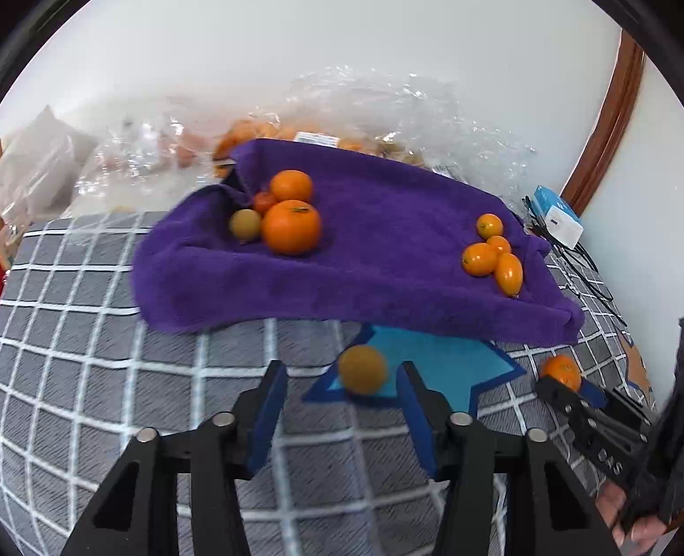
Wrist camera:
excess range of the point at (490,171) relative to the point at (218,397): 27cm
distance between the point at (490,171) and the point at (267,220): 40cm
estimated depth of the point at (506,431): 14cm
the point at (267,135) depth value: 31cm
